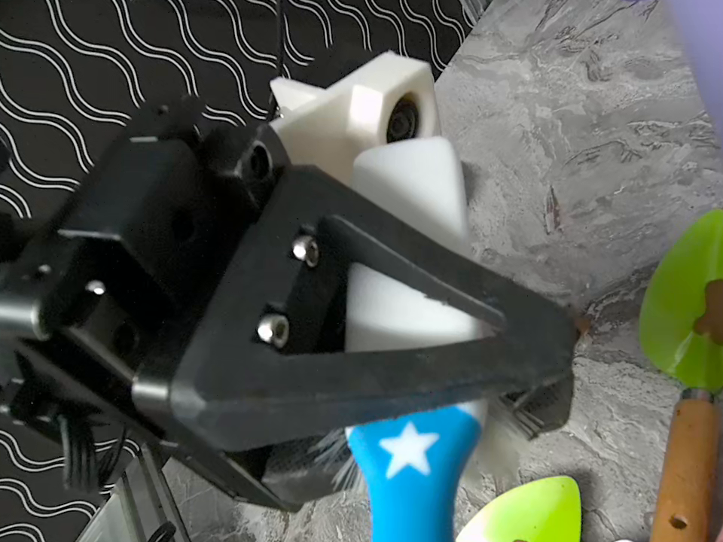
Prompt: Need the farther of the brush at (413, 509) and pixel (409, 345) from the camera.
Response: pixel (409, 345)

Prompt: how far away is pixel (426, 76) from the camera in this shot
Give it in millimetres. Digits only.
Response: 171

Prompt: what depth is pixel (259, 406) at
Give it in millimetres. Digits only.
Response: 98

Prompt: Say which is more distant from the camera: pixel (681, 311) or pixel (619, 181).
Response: pixel (619, 181)

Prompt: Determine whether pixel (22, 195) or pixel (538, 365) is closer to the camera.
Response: pixel (538, 365)

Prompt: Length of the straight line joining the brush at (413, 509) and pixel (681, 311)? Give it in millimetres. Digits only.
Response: 270

